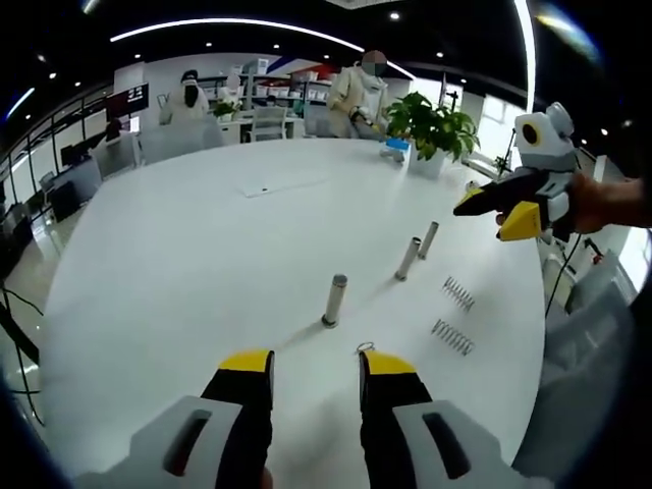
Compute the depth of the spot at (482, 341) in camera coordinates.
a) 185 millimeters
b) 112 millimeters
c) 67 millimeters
a)
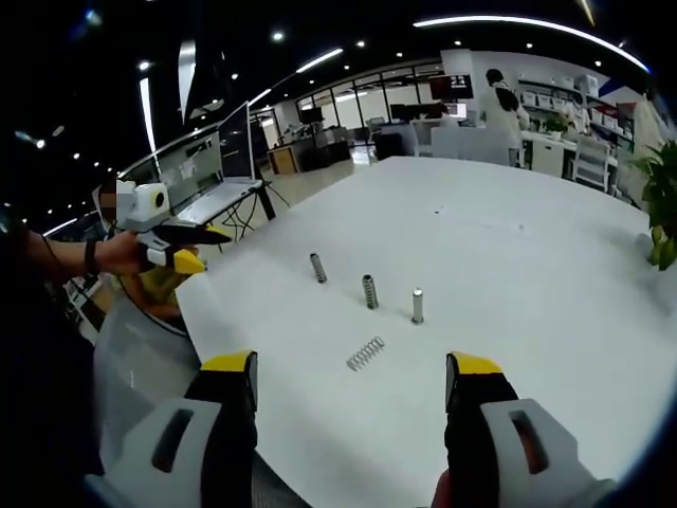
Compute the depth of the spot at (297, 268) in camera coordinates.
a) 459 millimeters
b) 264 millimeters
a)
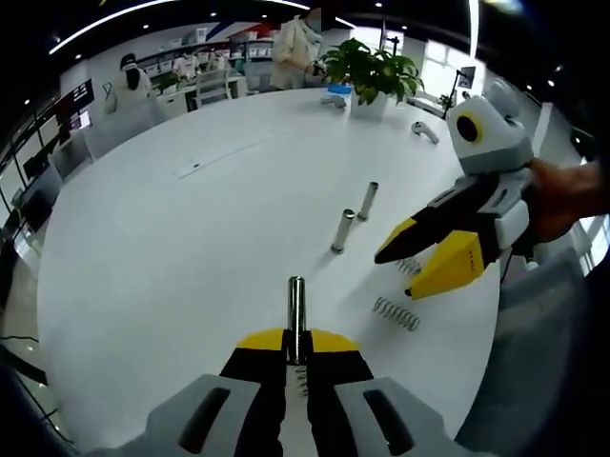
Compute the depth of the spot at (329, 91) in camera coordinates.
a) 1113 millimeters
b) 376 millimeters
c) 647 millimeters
a)
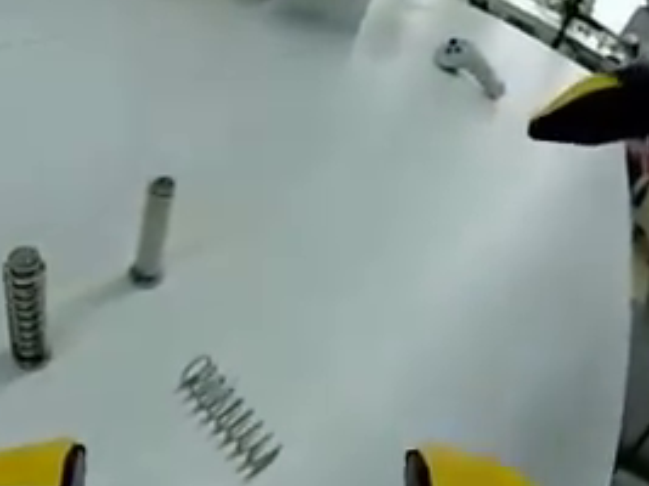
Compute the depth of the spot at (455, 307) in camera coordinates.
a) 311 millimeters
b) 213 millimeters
a)
